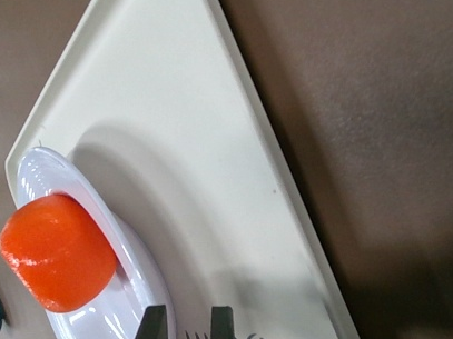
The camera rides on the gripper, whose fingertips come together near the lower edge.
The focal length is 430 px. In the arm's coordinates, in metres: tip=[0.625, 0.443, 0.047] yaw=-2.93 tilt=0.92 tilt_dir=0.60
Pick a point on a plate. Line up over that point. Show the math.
Plate: at (104, 326)
Spot straight below the gripper: (261, 283)
Offset right in the picture: about -0.151 m
Offset up in the picture: about -0.125 m
Picture right, in the arm's axes = (cos(yaw), sin(yaw)) = (cos(-2.93), sin(-2.93)) = (-0.978, -0.210)
Picture up, in the arm's axes = (-sin(yaw), cos(yaw)) = (0.210, -0.978)
Move = offset right * picture right + offset up * picture up = -0.151 * (-0.978, -0.210) + (-0.125) * (0.210, -0.978) = (0.121, 0.154) m
Goal = tip + move = (0.625, 0.443) + (0.121, 0.154) = (0.746, 0.597) m
Length of the move = sqrt(0.121^2 + 0.154^2) = 0.196 m
Lined up to begin with (within 0.02 m)? 0.196 >= 0.02, so no
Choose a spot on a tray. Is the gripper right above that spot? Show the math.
Tray: at (148, 102)
Spot straight below the gripper: (261, 283)
Offset right in the picture: about -0.080 m
Offset up in the picture: about 0.065 m
Picture right, in the arm's axes = (cos(yaw), sin(yaw)) = (cos(-2.93), sin(-2.93)) = (-0.978, -0.210)
Picture up, in the arm's axes = (-sin(yaw), cos(yaw)) = (0.210, -0.978)
Move = offset right * picture right + offset up * picture up = -0.080 * (-0.978, -0.210) + 0.065 * (0.210, -0.978) = (0.092, -0.047) m
Goal = tip + move = (0.625, 0.443) + (0.092, -0.047) = (0.717, 0.396) m
Length of the move = sqrt(0.092^2 + (-0.047)^2) = 0.103 m
Lined up (within 0.02 m)? 0.103 >= 0.02, so no
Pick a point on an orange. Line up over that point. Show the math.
Orange: at (53, 245)
Spot straight below the gripper: (261, 283)
Offset right in the picture: about -0.120 m
Offset up in the picture: about -0.019 m (as if seen from straight overhead; perspective puts the point's pixel above the landing spot)
Picture right, in the arm's axes = (cos(yaw), sin(yaw)) = (cos(-2.93), sin(-2.93)) = (-0.978, -0.210)
Picture up, in the arm's axes = (-sin(yaw), cos(yaw)) = (0.210, -0.978)
Move = offset right * picture right + offset up * picture up = -0.120 * (-0.978, -0.210) + (-0.019) * (0.210, -0.978) = (0.113, 0.044) m
Goal = tip + move = (0.625, 0.443) + (0.113, 0.044) = (0.738, 0.487) m
Length of the move = sqrt(0.113^2 + 0.044^2) = 0.121 m
Lined up to begin with (within 0.02 m)? 0.121 >= 0.02, so no
